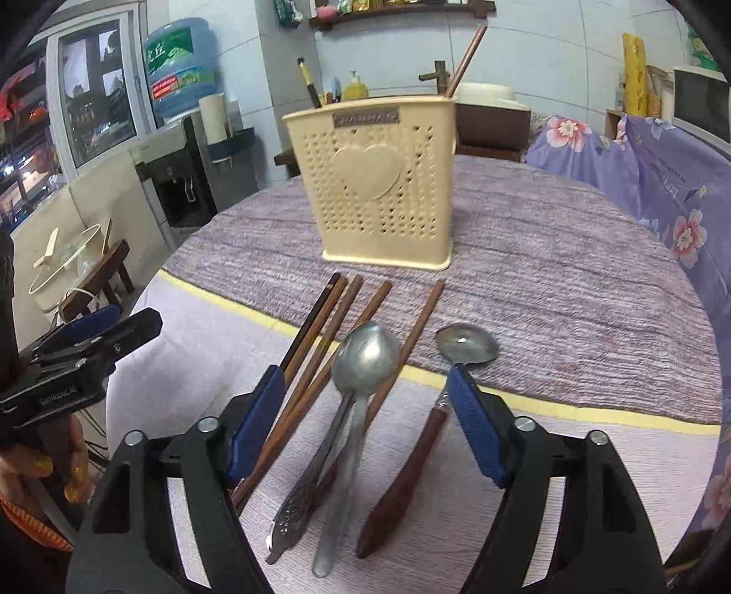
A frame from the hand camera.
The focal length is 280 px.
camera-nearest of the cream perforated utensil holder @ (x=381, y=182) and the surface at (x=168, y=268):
the cream perforated utensil holder @ (x=381, y=182)
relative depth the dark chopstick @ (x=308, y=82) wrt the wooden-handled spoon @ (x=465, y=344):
4.0 cm
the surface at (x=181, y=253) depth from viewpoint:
37.2 cm
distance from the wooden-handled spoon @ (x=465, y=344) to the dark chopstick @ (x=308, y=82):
28.5 cm
